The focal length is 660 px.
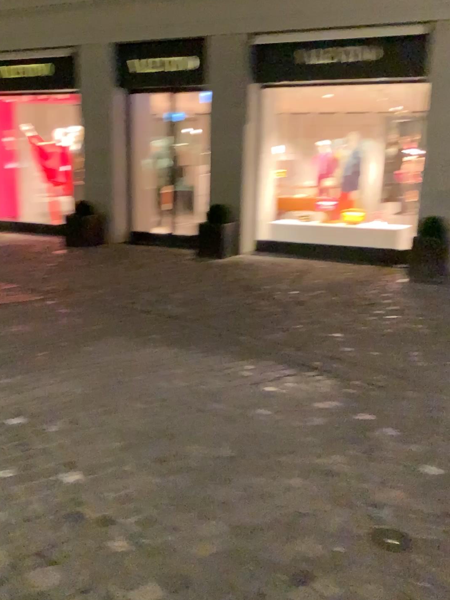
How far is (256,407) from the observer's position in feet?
12.0

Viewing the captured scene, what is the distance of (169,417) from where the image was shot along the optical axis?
3.46 metres

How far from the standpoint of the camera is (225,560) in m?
2.18

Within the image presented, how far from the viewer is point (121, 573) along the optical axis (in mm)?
2114

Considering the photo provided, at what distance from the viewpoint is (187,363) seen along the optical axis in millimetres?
4439

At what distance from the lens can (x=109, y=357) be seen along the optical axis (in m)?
4.53

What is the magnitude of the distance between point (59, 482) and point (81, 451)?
0.30m

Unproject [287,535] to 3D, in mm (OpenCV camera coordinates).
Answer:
(227, 849, 2345)

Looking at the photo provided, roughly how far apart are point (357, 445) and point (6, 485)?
1.62 meters

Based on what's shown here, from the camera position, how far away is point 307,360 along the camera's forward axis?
4.60m

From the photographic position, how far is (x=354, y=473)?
9.43ft

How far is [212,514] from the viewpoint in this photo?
2488mm

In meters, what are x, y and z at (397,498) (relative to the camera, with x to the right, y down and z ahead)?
(0.70, 0.80, 2.65)

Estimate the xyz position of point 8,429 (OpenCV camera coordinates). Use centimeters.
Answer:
(-108, 65, 327)

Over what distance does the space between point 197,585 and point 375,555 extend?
0.64 metres
